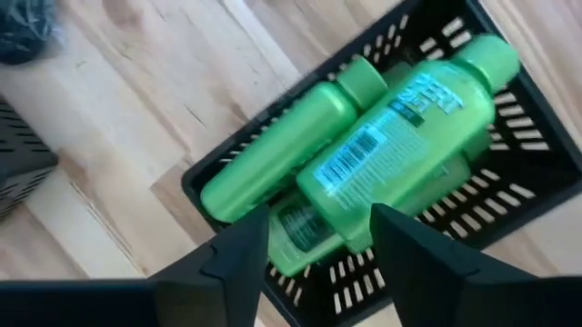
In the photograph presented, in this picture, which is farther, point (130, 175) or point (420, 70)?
point (130, 175)

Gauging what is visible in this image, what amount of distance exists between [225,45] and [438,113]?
0.13 m

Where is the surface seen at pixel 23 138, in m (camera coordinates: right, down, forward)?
(-0.184, -0.016, 0.197)

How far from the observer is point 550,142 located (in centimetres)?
12.5

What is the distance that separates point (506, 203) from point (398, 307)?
0.289ft

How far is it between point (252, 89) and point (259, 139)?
6.8cm

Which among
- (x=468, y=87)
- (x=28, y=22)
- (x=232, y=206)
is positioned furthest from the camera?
(x=28, y=22)

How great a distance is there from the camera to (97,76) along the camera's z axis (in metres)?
0.20

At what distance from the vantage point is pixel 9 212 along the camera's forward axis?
8.50 inches

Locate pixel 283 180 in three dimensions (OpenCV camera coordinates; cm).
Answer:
(-0.6, 0.7, 12.8)

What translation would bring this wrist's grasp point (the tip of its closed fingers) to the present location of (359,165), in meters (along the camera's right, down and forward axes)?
(0.013, -0.017, 0.002)

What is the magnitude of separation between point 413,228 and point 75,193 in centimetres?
23.2

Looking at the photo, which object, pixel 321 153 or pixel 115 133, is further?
pixel 115 133

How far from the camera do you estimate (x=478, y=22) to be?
0.385 feet

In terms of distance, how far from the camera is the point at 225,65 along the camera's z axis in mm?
185

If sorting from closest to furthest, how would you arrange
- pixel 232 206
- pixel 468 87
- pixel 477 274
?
pixel 477 274 < pixel 468 87 < pixel 232 206

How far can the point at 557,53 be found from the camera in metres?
0.16

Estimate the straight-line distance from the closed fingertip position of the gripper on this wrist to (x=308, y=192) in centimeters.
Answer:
1.2

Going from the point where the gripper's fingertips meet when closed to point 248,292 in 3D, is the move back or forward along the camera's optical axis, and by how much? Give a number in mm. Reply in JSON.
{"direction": "back", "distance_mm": 34}

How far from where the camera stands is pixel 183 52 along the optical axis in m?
0.19

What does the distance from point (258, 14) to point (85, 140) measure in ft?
0.48

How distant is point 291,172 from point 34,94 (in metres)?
0.20

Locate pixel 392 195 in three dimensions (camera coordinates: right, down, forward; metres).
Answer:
(0.035, 0.012, 0.109)

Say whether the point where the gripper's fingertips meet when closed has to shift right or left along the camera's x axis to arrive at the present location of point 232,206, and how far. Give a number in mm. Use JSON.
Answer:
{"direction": "left", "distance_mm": 39}

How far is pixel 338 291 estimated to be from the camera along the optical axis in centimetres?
15.8

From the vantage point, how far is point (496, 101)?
5.46 inches

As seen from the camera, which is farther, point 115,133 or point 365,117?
point 115,133
